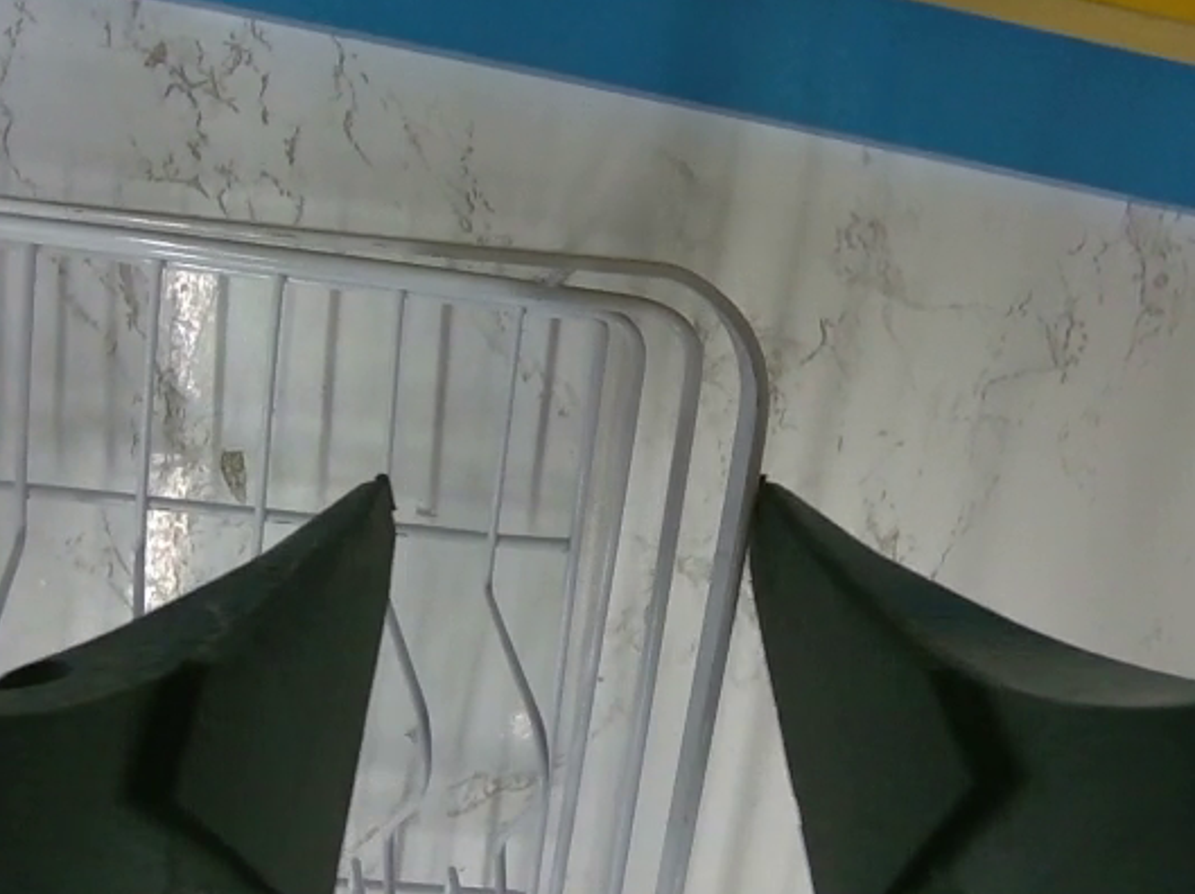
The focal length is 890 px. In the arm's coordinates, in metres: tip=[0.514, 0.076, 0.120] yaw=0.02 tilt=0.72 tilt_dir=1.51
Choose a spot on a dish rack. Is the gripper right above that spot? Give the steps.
Dish rack: pixel (116, 398)
Going straight down, the gripper lands at: (548, 404)
Offset right in the image ≈ -0.120 m
Offset up in the image ≈ 0.003 m
Image right, in the arm's axes = (cos(yaw), sin(yaw)) = (cos(0.02), sin(0.02)) = (1.000, 0.020)
Image up, in the arm's axes = (-sin(yaw), cos(yaw)) = (-0.020, 1.000)
Move = offset right * image right + offset up * image up = -0.120 * (1.000, 0.020) + 0.003 * (-0.020, 1.000) = (-0.120, 0.001) m
New position = tip + move = (0.514, 0.076) + (-0.120, 0.001) = (0.394, 0.077) m
Length of the move = sqrt((-0.120)^2 + 0.001^2) = 0.120 m
Lined up (within 0.02 m)? 0.120 >= 0.02, so no
